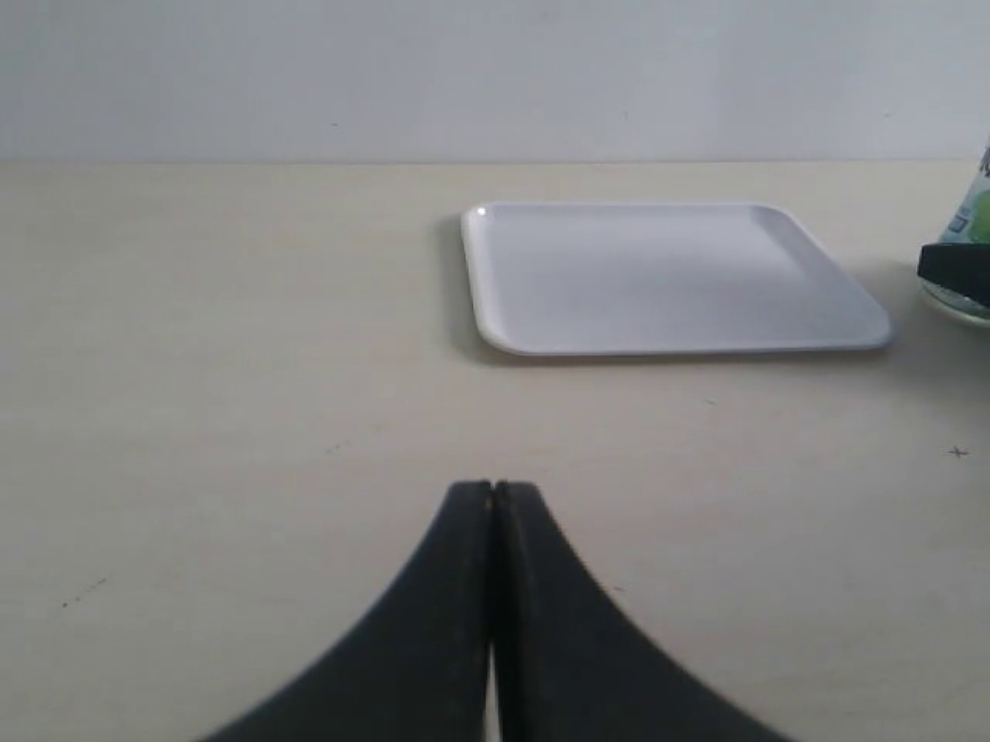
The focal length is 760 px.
Laterally, the tray near 665,279 lies away from the gripper tips by twelve centimetres right.
The remaining forward travel before the fingers are even with the tray near 665,279 is forty centimetres.
